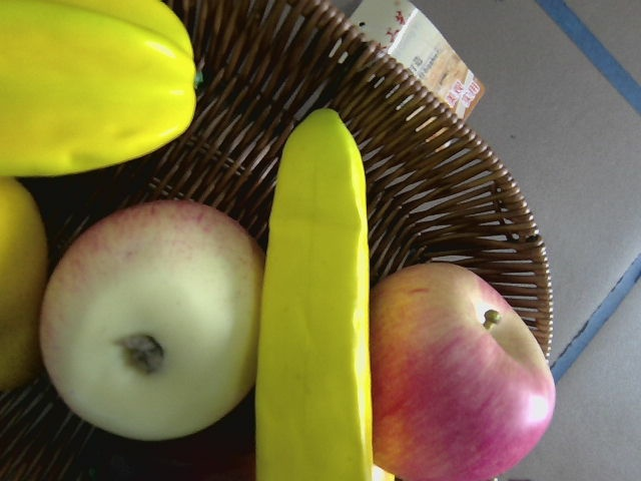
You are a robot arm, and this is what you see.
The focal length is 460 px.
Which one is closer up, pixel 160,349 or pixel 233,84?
pixel 160,349
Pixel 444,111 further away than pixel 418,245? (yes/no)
no
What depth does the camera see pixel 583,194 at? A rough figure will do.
about 0.24 m
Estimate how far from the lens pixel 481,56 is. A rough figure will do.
about 0.22 m
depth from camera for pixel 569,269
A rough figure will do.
about 0.25 m
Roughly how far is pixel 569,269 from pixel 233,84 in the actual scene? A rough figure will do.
about 0.20 m
